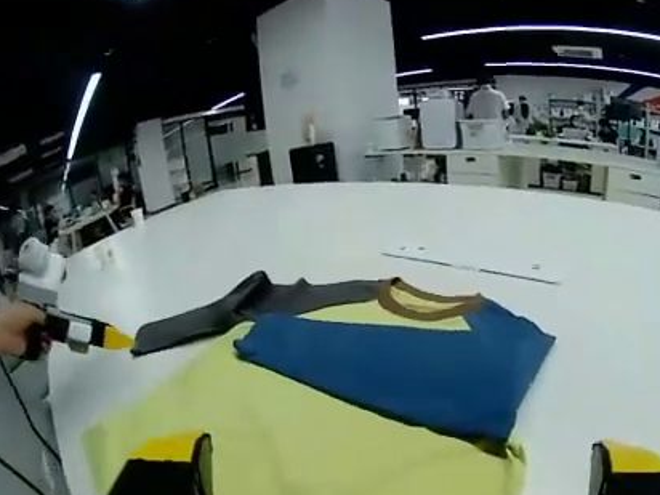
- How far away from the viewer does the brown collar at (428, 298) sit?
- 40.6 centimetres
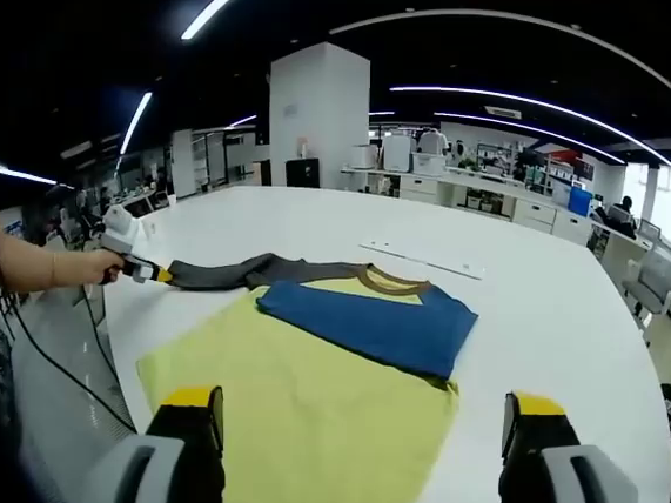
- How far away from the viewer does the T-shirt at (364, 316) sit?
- 34.3 centimetres
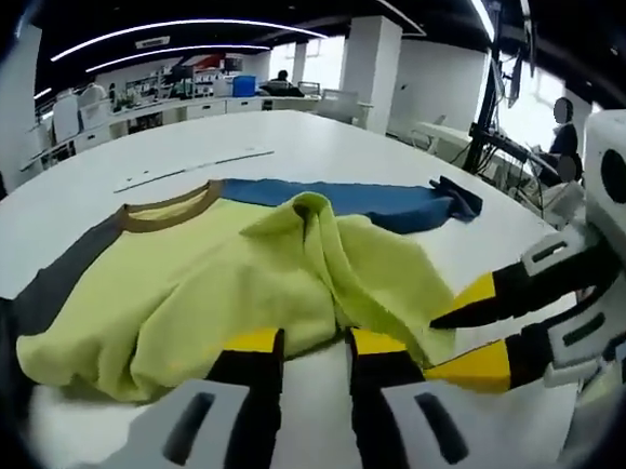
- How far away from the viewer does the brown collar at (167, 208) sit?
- 21.4 centimetres
